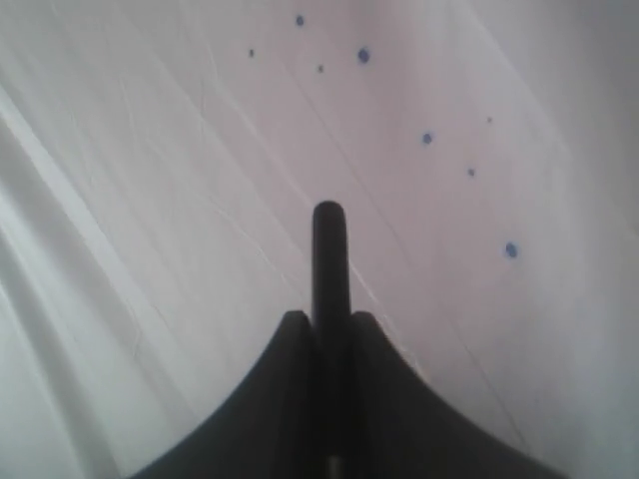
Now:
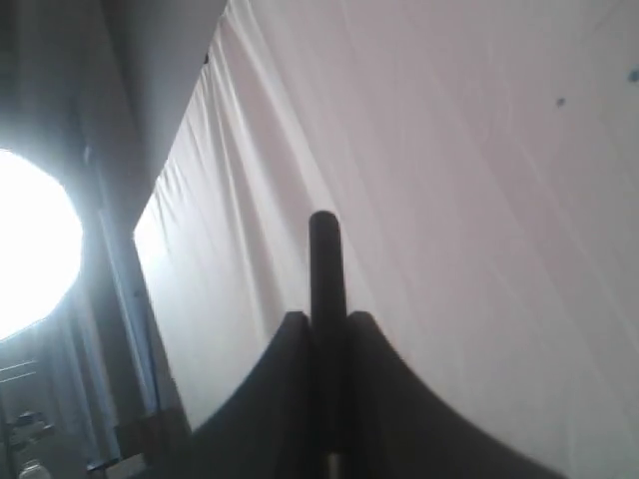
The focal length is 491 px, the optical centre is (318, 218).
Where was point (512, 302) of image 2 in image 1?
[249, 246]
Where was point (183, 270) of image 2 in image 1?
out of view
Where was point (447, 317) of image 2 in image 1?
[201, 275]
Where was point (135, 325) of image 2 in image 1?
out of view
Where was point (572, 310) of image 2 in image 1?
[294, 240]
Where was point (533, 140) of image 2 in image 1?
[235, 88]
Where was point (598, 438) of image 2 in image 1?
hidden
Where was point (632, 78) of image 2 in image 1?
[296, 20]
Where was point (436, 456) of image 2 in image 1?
on the gripper
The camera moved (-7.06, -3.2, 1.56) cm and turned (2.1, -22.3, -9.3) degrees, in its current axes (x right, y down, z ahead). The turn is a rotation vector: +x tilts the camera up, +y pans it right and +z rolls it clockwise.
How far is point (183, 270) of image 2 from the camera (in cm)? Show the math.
Match in image 1: out of view, so can't triangulate
Estimated depth ≈ 161.2 cm
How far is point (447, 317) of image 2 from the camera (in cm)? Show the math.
Match in image 1: (201, 275)
Lens distortion: small
Without the rotation = (201, 275) rotated by (-2.1, 22.3, 9.3) degrees = (385, 288)
Shift in x = 385 − 447 = -62 px
Pixels from centre = 385 − 318 = 67 px
Depth = (focal length × move right − pixels from centre × move ahead) / shift = (491 × (-7.06) − 67 × 1.56) / (-62) = (-3466.46 − 104.52) / (-62) = -3570.98 / (-62) = 57.6 cm
